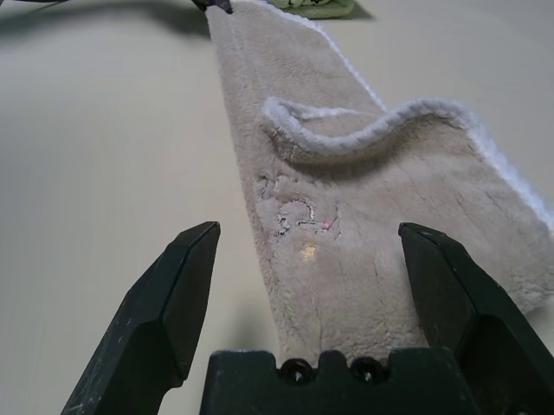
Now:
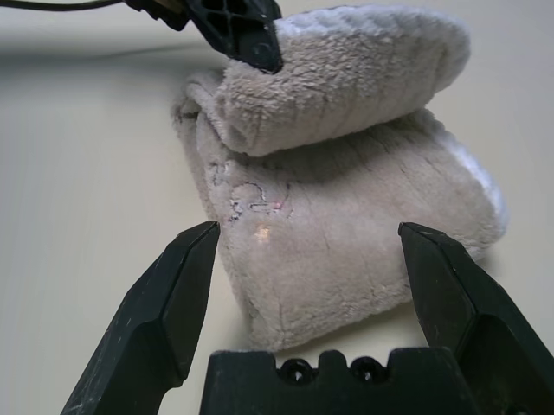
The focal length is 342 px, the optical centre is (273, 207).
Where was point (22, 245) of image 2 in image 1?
[55, 228]
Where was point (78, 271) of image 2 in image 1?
[107, 252]
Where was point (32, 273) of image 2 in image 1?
[65, 252]
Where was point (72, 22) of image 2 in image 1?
[95, 39]
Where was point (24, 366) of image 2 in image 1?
[61, 331]
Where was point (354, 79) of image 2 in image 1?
moved
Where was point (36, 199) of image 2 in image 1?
[67, 189]
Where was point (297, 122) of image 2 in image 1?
moved
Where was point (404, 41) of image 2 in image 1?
moved
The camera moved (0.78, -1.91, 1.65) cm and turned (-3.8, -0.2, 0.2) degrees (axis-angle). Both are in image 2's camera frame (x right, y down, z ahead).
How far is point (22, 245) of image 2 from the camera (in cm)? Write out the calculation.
Same point in image 1: (55, 228)
Lens distortion: small
Without the rotation = (55, 228) rotated by (3.8, 0.2, -0.2) degrees = (57, 206)
Parallax in y = 206 - 245 = -39 px
Pixels from centre = 206 - 207 = -1 px
Depth = (focal length × move down - pixels from centre × move ahead) / parallax = (342 × (-1.91) - (-1) × 1.65) / (-39) = (-653.22 - (-1.65)) / (-39) = -651.57 / (-39) = 16.7 cm
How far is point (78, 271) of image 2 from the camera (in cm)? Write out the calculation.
Same point in image 1: (107, 252)
Lens distortion: small
Without the rotation = (107, 252) rotated by (3.8, 0.2, -0.2) degrees = (110, 230)
Parallax in y = 230 - 271 = -41 px
Pixels from centre = 230 - 207 = 23 px
Depth = (focal length × move down - pixels from centre × move ahead) / parallax = (342 × (-1.91) - 23 × 1.65) / (-41) = (-653.22 - 37.95) / (-41) = -691.17 / (-41) = 16.9 cm
